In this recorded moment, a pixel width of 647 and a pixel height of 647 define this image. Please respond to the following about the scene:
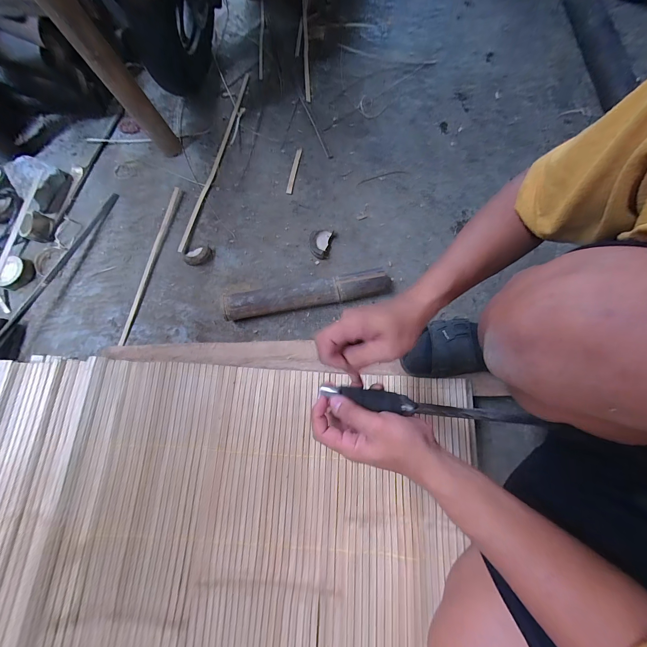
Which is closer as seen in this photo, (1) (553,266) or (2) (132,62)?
(1) (553,266)

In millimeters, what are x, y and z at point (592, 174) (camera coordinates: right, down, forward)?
(238, -132, 257)

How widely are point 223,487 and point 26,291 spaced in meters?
0.691

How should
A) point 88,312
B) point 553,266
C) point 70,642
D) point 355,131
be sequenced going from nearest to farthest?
point 553,266 → point 70,642 → point 88,312 → point 355,131

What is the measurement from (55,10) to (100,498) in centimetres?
86.5

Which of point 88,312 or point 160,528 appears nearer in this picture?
point 160,528

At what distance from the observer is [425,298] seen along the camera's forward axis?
1.065 feet

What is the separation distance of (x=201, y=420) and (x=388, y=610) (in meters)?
0.476

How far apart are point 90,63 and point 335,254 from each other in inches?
24.29

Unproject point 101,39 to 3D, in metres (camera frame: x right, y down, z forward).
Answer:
(-0.427, -0.547, 0.560)

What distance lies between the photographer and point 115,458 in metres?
0.569

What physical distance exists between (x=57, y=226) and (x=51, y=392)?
1.447 feet

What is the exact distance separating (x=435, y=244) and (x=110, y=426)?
2.741ft

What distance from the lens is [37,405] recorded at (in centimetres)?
60.0

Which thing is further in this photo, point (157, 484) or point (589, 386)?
point (157, 484)

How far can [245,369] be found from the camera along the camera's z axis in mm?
610

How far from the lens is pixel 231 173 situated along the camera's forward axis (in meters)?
0.793

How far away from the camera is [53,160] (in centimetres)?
82.3

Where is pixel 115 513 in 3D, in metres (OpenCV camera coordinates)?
(-0.391, 0.357, 0.545)

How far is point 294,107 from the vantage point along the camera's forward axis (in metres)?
0.866

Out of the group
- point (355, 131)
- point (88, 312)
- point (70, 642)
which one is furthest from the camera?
point (355, 131)

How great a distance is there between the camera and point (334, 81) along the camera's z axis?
0.875 m

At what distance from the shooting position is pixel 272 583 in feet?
1.722
